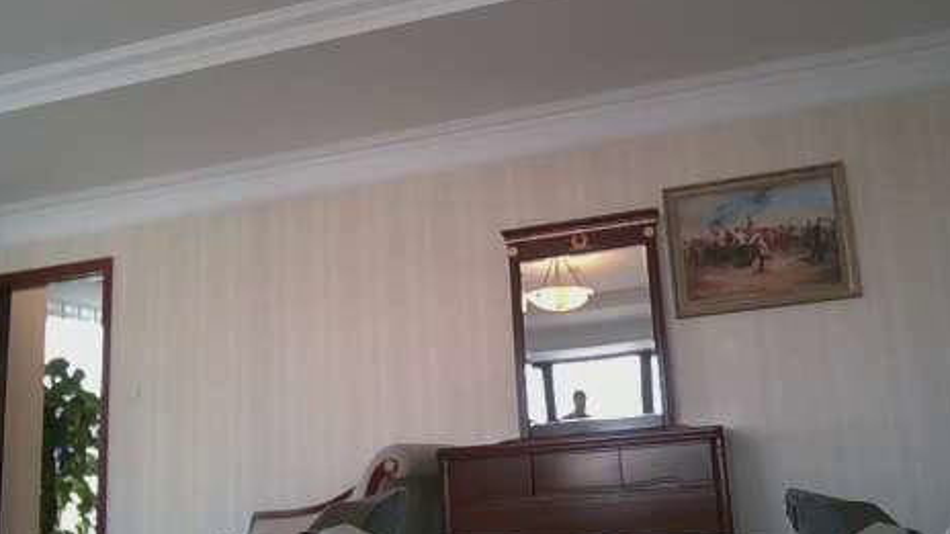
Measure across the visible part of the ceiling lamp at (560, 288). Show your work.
Real span ≈ 22.1 cm
Opposite edges: (541, 308), (576, 273)
Span in pixels = √((576 - 541)² + (308 - 273)²) = 49 px
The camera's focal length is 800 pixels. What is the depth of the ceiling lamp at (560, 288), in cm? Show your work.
Distance from the camera = focal length × real span / span in pixels = 800 × 22.1 / 49 = 360.8 cm
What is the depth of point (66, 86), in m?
3.281
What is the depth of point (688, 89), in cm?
362.1
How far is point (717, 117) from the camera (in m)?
3.586
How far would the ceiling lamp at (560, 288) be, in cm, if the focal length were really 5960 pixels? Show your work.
Distance from the camera = focal length × real span / span in pixels = 5960 × 22.1 / 49 = 2688.1 cm
